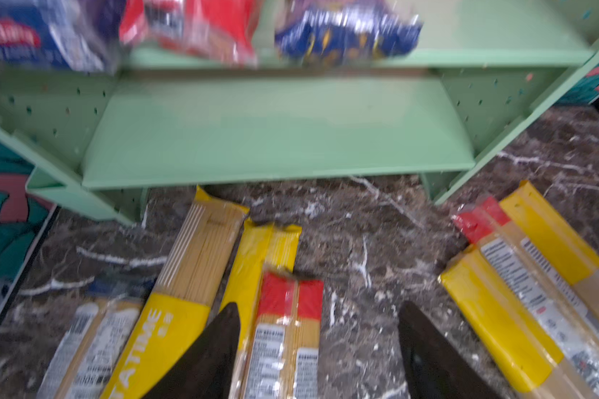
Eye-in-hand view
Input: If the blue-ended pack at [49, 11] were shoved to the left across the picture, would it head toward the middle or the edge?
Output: the edge
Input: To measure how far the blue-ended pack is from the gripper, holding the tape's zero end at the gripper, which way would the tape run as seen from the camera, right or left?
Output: left
